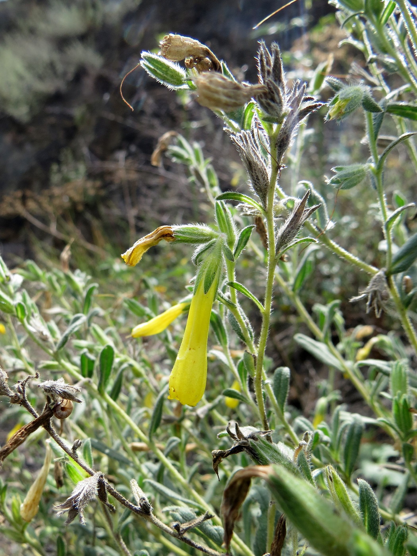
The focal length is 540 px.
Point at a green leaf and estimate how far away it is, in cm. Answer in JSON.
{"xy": [352, 444], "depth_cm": 13.6}
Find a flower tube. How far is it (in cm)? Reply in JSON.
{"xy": [193, 350], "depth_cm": 10.2}
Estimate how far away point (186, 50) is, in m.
0.097
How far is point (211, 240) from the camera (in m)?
0.103
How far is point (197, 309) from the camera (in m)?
0.103
